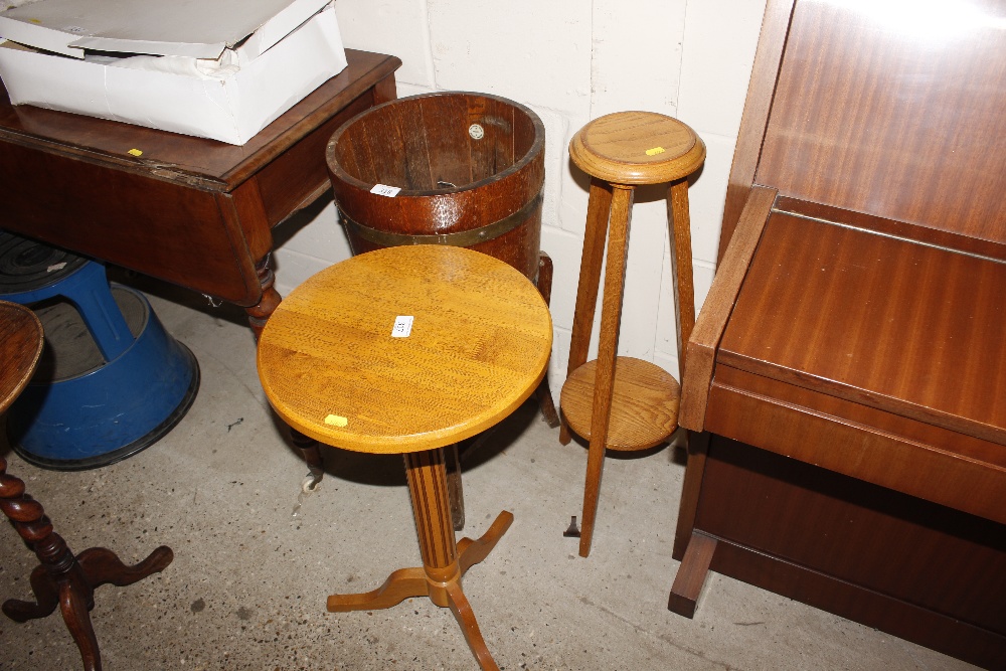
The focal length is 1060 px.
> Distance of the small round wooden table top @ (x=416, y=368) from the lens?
Roughly 1.59 m
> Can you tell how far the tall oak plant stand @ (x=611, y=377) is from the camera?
Roughly 1.92 m
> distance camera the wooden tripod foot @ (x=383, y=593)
Roughly 2.02 m
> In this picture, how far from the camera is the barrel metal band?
Roughly 1.82 m
